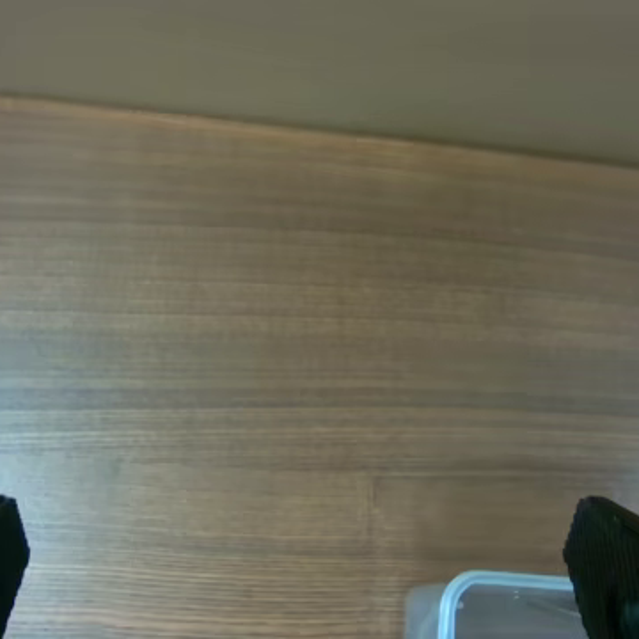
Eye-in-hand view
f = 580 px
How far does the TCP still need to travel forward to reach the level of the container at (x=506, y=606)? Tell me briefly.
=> 6.8 inches along the approach axis.
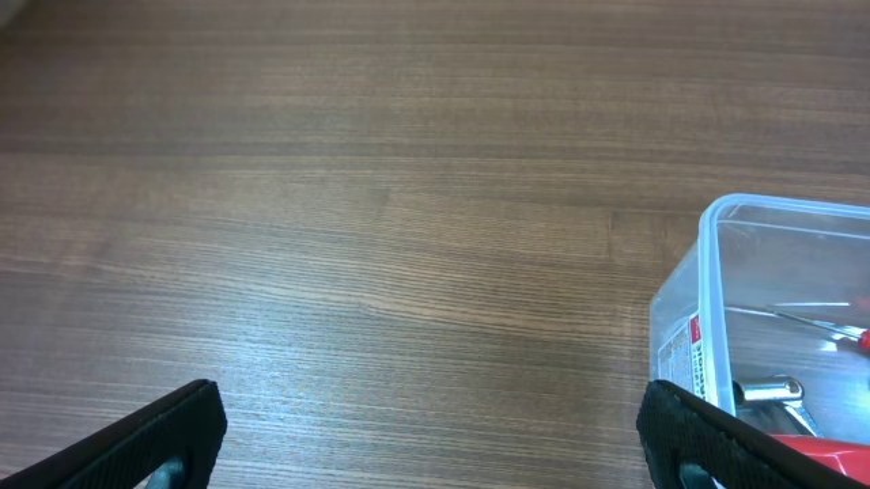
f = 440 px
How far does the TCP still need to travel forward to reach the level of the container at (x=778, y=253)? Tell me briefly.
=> 5.0 inches along the approach axis.
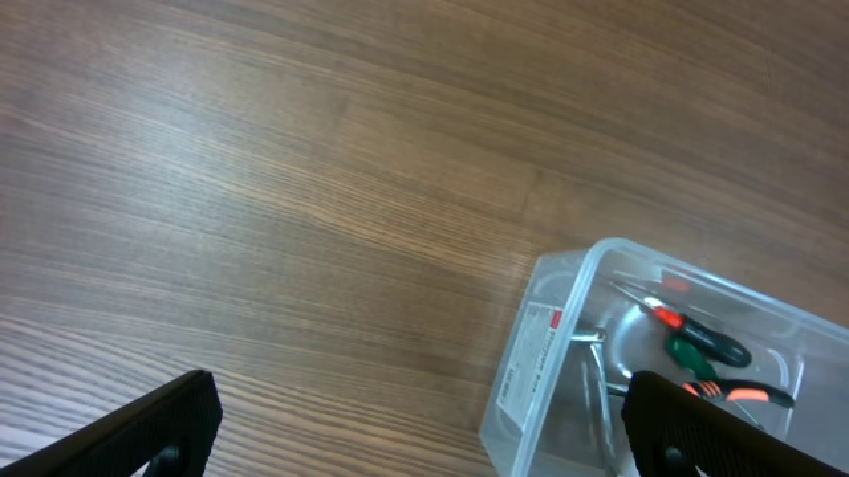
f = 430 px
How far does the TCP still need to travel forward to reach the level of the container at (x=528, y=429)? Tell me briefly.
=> 4.2 inches along the approach axis.
